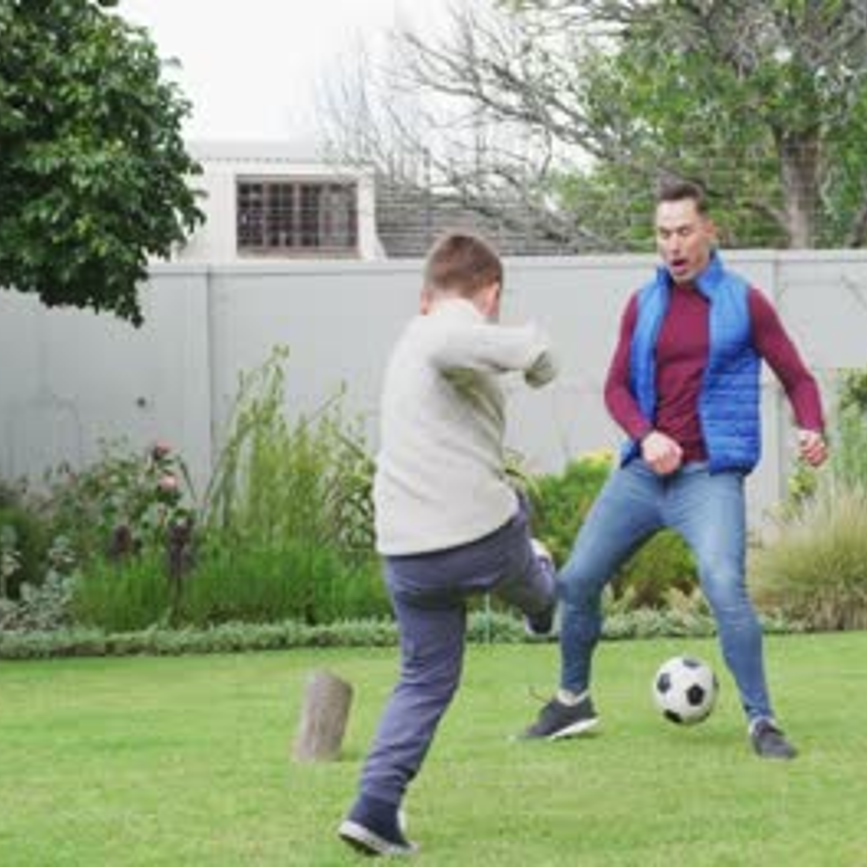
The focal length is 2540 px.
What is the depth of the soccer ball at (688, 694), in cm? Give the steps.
Edge pixels: (684, 654), (684, 726)
True size ≈ 22.3 cm
Size in the image = 726 - 654 = 72 px
Distance = focal length * true size / size in the image = 2540 * 22.3 / 72 = 786.7 cm
